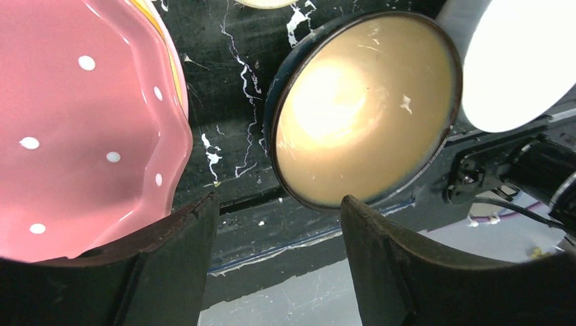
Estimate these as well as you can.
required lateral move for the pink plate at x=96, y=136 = left
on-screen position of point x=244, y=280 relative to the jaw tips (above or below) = below
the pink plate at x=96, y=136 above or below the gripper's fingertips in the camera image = above
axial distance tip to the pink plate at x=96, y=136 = 1.9 cm
